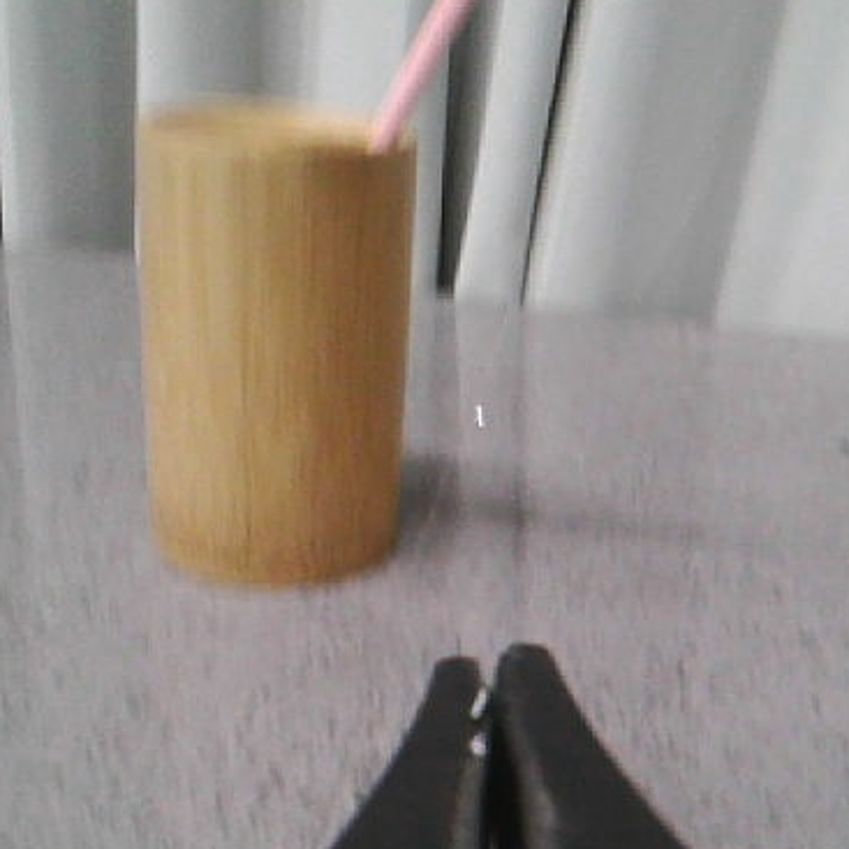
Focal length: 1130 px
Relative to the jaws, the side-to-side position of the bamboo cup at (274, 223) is 0.06 m to the left.
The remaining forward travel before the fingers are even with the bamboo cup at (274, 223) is 0.20 m.
